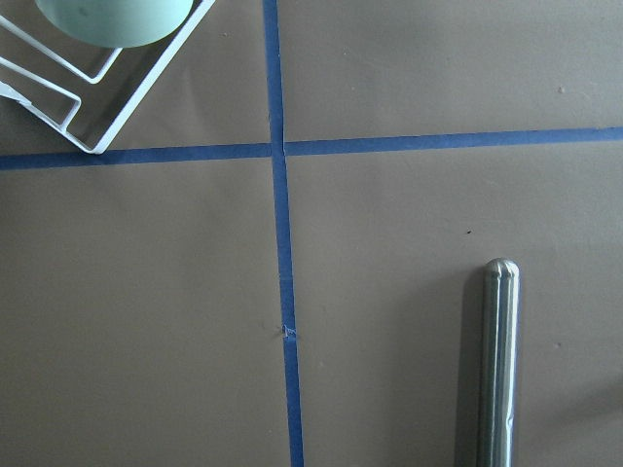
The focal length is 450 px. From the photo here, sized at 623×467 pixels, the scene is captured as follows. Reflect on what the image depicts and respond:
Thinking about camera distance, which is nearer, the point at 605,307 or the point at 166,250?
the point at 166,250

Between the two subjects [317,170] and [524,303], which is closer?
[317,170]

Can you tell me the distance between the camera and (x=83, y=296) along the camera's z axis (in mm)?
320

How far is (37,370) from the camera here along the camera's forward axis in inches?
12.74

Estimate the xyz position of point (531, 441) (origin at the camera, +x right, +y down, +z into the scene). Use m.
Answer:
(0.173, 0.162, 0.356)

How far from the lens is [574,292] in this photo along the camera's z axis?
1.128 ft

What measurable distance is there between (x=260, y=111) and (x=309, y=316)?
0.494 feet

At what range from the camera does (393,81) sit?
31.7 cm

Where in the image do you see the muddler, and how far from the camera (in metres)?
(491, 370), 0.332 metres

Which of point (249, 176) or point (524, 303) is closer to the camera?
point (249, 176)

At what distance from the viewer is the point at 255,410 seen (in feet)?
1.107

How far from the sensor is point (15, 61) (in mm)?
301

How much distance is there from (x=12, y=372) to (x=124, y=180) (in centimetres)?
16.1

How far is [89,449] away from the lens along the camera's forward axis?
1.091 ft

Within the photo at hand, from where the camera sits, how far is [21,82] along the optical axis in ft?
0.986

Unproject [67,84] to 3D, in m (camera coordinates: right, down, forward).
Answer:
(-0.164, -0.102, 0.303)

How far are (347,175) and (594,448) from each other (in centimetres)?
29.5
